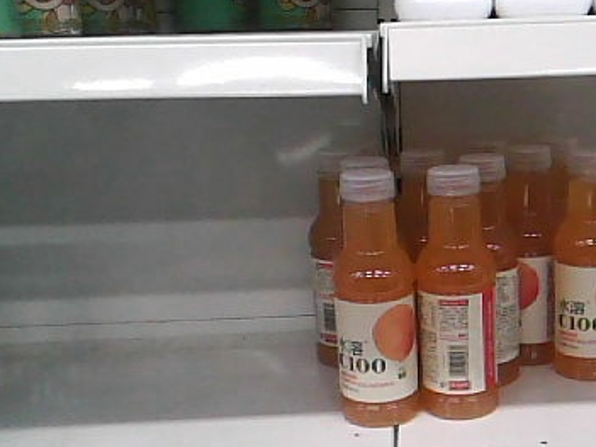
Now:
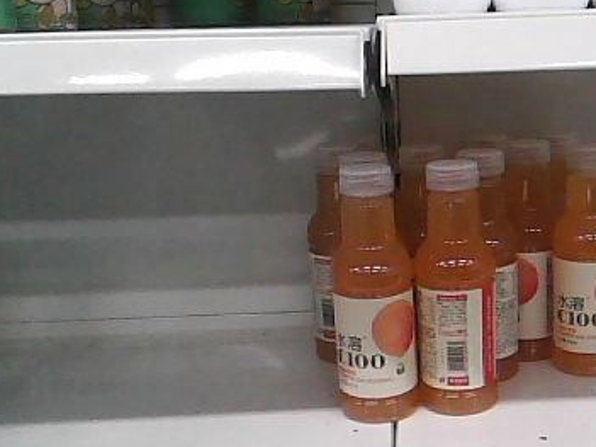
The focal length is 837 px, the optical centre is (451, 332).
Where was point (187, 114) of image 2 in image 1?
[189, 119]
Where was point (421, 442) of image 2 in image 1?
[423, 446]
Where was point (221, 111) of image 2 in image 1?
[223, 116]
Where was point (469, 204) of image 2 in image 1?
[470, 209]
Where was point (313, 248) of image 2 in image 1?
[314, 253]
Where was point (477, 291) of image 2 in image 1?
[478, 296]
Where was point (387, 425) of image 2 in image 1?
[389, 429]
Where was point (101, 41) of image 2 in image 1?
[104, 47]
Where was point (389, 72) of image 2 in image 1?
[392, 78]
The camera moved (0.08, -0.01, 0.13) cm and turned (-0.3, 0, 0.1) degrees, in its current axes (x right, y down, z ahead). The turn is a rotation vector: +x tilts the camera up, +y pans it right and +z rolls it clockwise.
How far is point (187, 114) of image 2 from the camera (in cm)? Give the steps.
Match in image 1: (189, 119)
Lens distortion: small
With the camera's turn undone = (189, 119) rotated by (0.3, 0, -0.1) degrees = (188, 115)
Shift in x = 188 - 187 = 1 px, too small to triangulate
Estimated depth ~ 80.6 cm
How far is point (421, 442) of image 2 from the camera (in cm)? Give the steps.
Match in image 1: (423, 446)
Lens distortion: small
With the camera's turn undone = (423, 446) rotated by (0.3, 0, -0.1) degrees = (423, 442)
Shift in x = 423 - 421 = 2 px, too small to triangulate
Estimated depth ~ 62.9 cm
